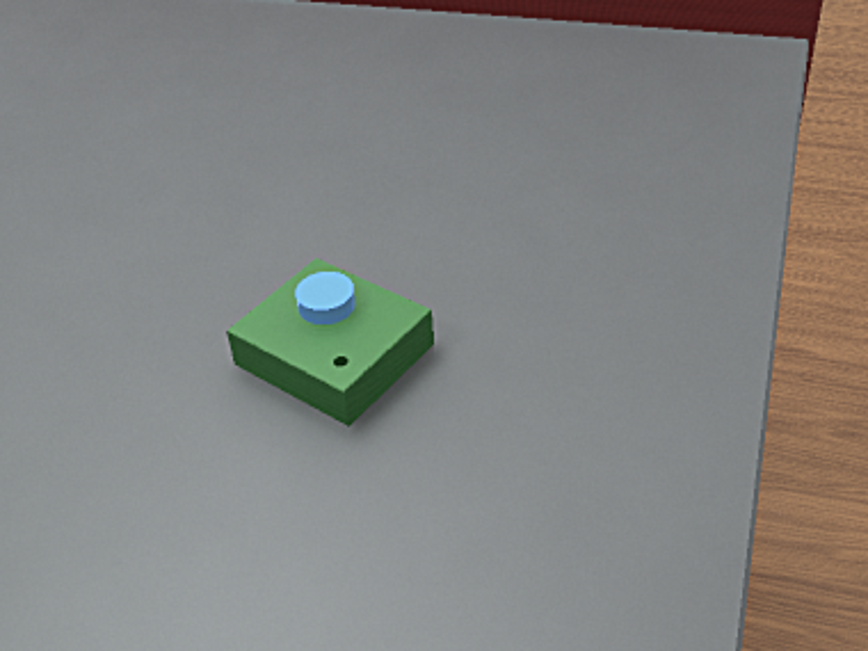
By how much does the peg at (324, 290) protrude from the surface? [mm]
9 millimetres
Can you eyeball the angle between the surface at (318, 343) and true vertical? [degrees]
90°
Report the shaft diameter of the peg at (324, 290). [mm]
26 millimetres
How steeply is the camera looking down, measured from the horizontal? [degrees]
42°
